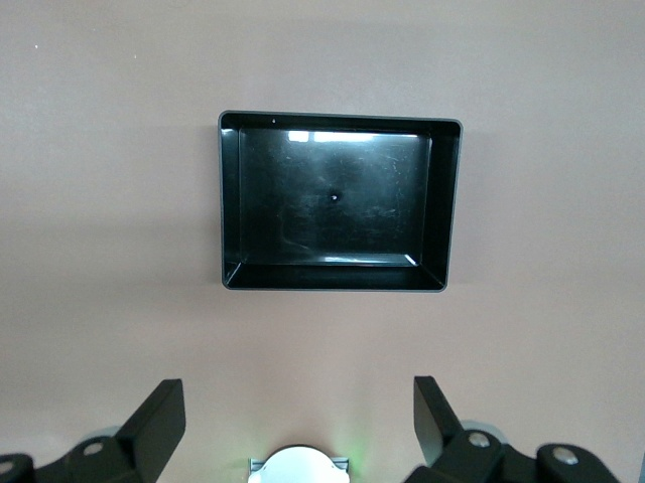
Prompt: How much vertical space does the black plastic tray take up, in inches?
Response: 3.3 inches

